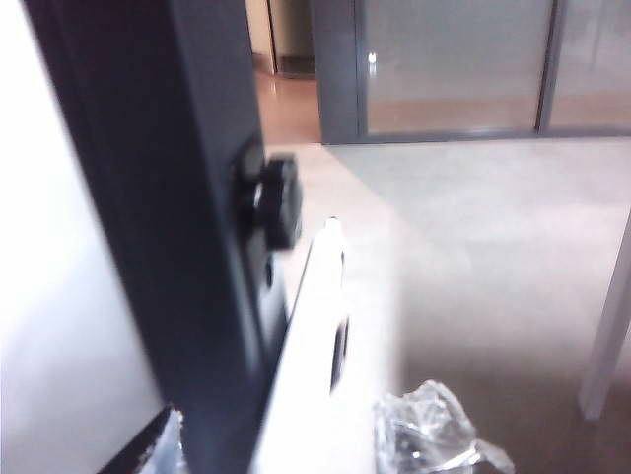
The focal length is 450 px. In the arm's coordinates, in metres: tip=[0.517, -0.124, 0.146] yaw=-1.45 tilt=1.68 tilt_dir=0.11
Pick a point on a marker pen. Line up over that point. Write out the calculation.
Marker pen: pixel (318, 327)
Spot straight below the gripper: (284, 444)
Offset right in the picture ≈ 0.007 m
Offset up in the picture ≈ 0.035 m
Picture right, in the arm's axes = (cos(yaw), sin(yaw)) = (cos(-1.45), sin(-1.45)) = (0.121, -0.993)
Picture up, in the arm's axes = (-sin(yaw), cos(yaw)) = (0.993, 0.121)
Move = offset right × picture right + offset up × picture up = 0.007 × (0.121, -0.993) + 0.035 × (0.993, 0.121) = (0.036, -0.003) m
Goal = tip + move = (0.517, -0.124) + (0.036, -0.003) = (0.553, -0.127) m
Length of the move = √(0.036² + (-0.003)²) = 0.036 m
Already lined up (within 0.02 m)? 0.036 ≥ 0.02, so no
